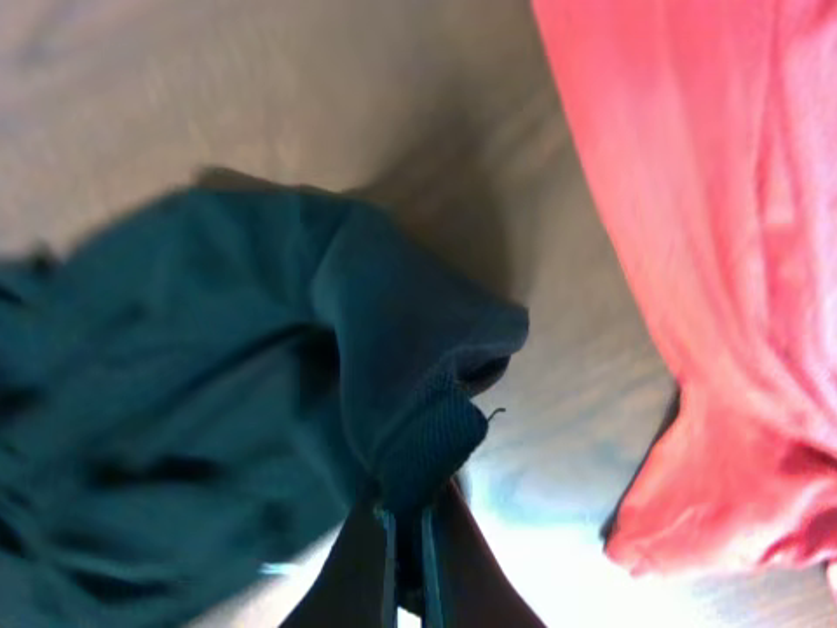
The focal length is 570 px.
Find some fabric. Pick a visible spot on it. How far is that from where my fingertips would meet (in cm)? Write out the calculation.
Where the fingertips would meet: at (405, 519), depth ≈ 9.5 cm
Fabric: at (208, 381), depth ≈ 42.0 cm
Forward = object depth − fingertip depth = 42.0 − 9.5 = 32.5 cm
Right of the fingertips ≈ -14.7 cm
Down from the fingertips ≈ 1.7 cm
Total distance = √(forward² + right² + down²) = √(32.5² + (-14.7)² + 1.7²) = 35.7 cm
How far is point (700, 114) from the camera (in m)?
0.34
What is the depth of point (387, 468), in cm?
8.6
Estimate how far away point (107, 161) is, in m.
0.43
